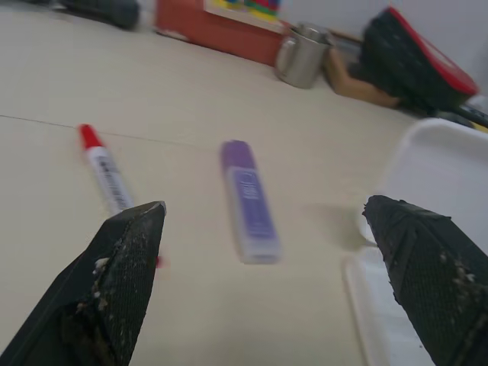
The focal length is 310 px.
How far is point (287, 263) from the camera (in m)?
0.20
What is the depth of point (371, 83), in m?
0.53
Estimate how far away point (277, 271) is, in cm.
19.7
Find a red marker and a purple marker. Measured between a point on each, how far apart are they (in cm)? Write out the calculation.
Red marker: pixel (107, 176), depth ~ 20.3 cm
Purple marker: pixel (250, 200), depth ~ 21.6 cm
Difference across the image ~ 9.8 cm
Depth difference = 21.6 - 20.3 = 1.3 cm
Distance = sqrt(difference across the image**2 + depth difference**2) = sqrt(9.8**2 + 1.3**2) = 9.9 cm
